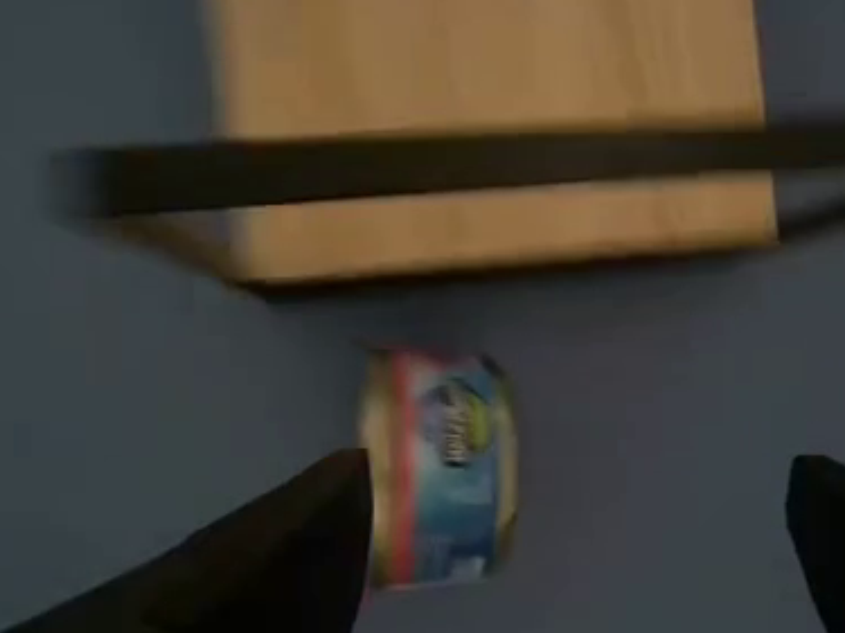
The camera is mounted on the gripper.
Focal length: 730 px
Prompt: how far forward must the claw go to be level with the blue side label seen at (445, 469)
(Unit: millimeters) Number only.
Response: 102

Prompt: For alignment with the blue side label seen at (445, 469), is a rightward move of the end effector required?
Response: no

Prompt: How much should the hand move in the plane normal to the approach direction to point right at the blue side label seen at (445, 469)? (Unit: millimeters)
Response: 34 left, then 51 down

